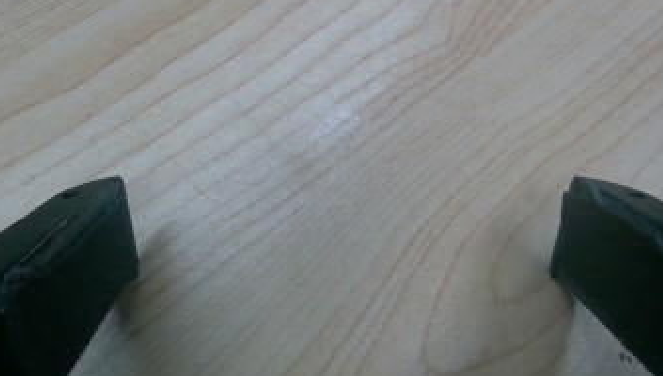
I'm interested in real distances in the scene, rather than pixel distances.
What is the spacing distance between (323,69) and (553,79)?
0.206 ft

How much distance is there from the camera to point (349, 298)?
0.09m

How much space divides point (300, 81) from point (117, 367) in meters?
0.08

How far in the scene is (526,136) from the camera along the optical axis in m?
0.11

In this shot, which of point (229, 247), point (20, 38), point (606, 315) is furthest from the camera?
point (20, 38)

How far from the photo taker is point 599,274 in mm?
76

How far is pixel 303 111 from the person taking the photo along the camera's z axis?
0.366 ft

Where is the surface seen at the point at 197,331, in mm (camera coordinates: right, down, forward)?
(-28, 30, 88)

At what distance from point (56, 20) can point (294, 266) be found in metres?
0.10

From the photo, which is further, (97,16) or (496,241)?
(97,16)

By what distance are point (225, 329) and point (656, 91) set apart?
12.7cm

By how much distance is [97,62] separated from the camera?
115 millimetres

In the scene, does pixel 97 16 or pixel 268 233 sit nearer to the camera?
pixel 268 233

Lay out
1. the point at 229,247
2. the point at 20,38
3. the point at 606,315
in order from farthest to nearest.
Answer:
the point at 20,38 → the point at 229,247 → the point at 606,315

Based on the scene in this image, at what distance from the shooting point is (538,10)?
12.9cm

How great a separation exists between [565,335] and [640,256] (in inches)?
1.26

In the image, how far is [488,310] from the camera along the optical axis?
93mm

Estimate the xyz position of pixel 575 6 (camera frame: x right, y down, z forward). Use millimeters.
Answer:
(72, -54, 131)

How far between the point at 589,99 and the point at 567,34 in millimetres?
22

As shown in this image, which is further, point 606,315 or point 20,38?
point 20,38

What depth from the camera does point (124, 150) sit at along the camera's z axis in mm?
105

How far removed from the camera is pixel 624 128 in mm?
114

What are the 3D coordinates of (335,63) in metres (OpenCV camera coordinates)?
(0.001, -0.034, 0.118)
